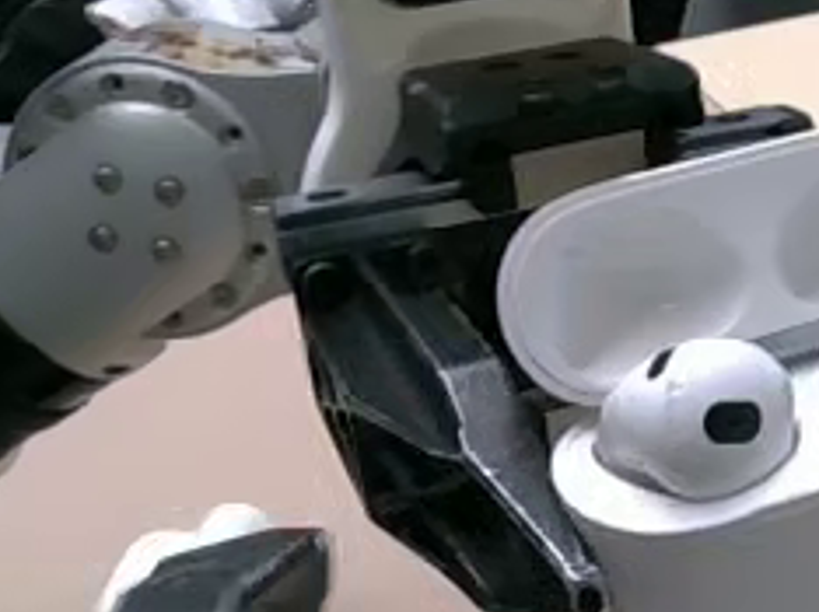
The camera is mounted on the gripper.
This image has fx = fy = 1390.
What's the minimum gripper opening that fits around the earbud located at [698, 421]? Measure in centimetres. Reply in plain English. Maybe 1.8 centimeters.
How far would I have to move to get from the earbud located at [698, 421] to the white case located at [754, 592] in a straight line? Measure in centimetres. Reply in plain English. Somewhere around 1.9 centimeters.
